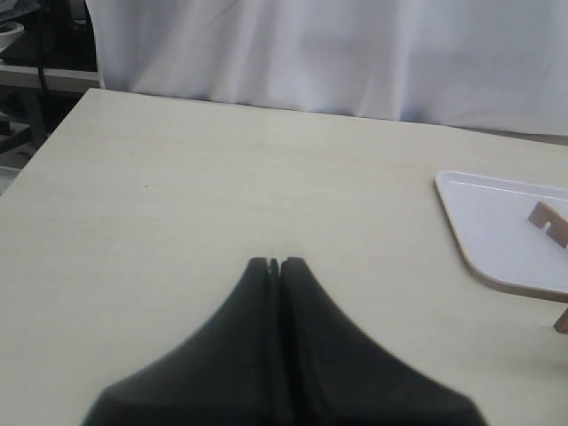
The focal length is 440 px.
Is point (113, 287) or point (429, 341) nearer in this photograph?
point (429, 341)

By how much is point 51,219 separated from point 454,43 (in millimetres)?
558

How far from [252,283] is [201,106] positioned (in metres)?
0.64

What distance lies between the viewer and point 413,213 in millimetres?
478

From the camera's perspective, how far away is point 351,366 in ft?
0.22

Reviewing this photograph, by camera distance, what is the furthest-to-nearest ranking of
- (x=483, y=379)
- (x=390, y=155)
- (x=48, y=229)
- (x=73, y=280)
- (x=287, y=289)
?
(x=390, y=155), (x=48, y=229), (x=73, y=280), (x=483, y=379), (x=287, y=289)

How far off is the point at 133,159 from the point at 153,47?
226 mm

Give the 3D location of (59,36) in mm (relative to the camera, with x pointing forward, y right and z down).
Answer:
(877, -444, -311)

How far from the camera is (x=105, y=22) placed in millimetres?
683

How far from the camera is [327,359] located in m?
0.07

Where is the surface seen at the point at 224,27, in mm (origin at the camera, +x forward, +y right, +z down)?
(650, -85, -246)

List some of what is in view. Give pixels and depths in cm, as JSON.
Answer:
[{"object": "tray", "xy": [497, 234], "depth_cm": 44.4}]

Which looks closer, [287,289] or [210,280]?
[287,289]

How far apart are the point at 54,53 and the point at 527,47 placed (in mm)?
809

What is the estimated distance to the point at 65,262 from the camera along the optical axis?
1.380 ft

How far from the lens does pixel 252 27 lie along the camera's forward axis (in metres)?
0.64

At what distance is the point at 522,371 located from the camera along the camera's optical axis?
0.30 m

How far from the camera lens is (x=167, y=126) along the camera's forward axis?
2.127ft
